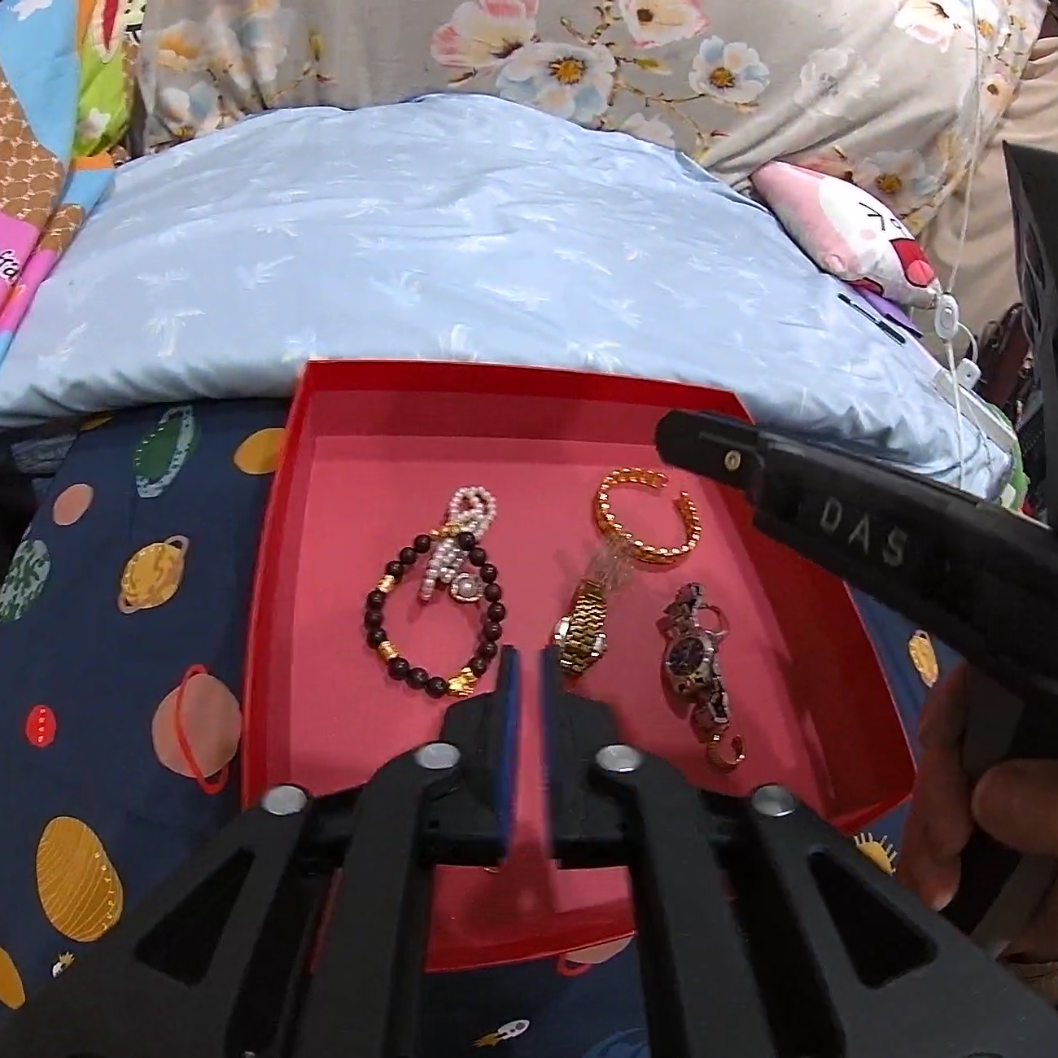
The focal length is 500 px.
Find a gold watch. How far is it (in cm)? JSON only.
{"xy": [581, 640], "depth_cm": 20.1}
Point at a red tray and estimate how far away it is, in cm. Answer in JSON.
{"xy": [382, 442], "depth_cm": 25.3}
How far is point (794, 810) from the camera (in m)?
0.061
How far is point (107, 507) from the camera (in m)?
0.195
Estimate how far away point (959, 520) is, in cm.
5.4
